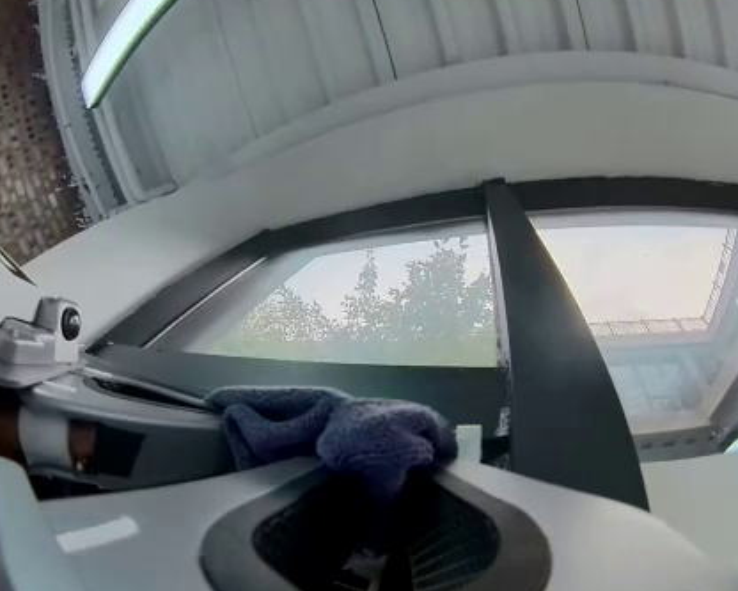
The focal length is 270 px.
(1) How far apart, point to point, are the surface at (341, 162) and the surface at (428, 102)? Tell me briefly.
Solution: Somewhere around 35.0 cm.
(2) camera to the surface at (341, 162) distance pls
Answer in a sentence.
Solution: The camera is 90.8 cm from the surface at (341, 162).
(3) Tell me the distance between the surface at (449, 173) and the surface at (426, 130). Answer in a sentence.
Solution: It's about 15.1 cm.
(4) Could you tell me how far apart the surface at (447, 109) and the surface at (242, 93) really are? Answer in a sentence.
Solution: They're about 108.4 cm apart.
